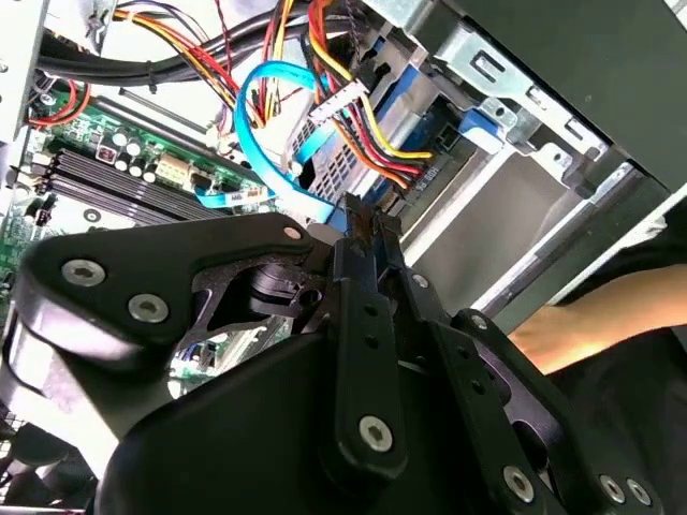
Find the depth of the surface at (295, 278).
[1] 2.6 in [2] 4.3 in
[2]
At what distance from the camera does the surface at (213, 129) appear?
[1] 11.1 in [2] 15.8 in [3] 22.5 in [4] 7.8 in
[1]
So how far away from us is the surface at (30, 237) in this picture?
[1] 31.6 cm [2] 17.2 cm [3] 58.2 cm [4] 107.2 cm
[1]
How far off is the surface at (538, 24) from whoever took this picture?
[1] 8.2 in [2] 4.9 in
[2]
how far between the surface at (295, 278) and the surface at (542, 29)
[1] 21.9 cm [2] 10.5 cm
[2]
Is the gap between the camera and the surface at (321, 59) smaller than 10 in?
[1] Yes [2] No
[1]
